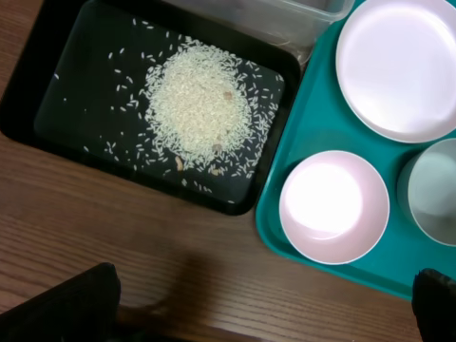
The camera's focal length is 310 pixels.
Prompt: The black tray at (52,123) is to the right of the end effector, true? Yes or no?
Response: no

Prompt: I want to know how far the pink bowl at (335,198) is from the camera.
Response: 0.366 m or so.

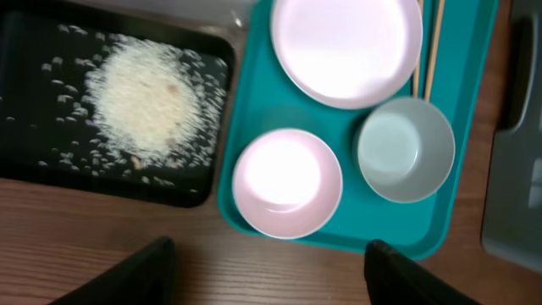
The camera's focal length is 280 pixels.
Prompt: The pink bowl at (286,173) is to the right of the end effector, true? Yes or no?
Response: yes

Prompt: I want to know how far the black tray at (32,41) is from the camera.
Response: 0.302 m or so.

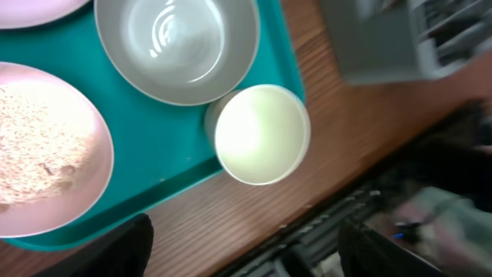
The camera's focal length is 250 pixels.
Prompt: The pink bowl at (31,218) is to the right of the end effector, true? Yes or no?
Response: no

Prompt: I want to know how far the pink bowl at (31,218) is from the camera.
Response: 0.195 m or so.

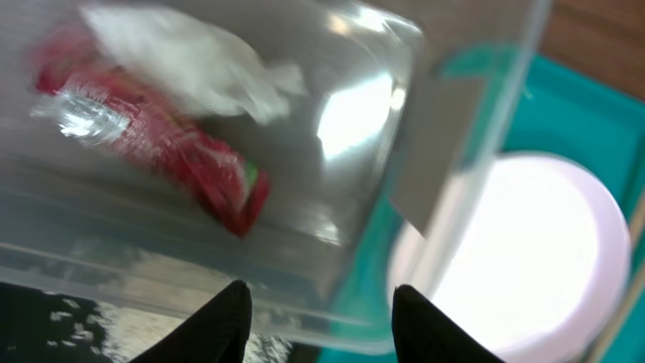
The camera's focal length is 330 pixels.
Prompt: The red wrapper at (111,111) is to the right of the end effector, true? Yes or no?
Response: no

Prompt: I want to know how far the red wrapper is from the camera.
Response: 0.195 m or so.

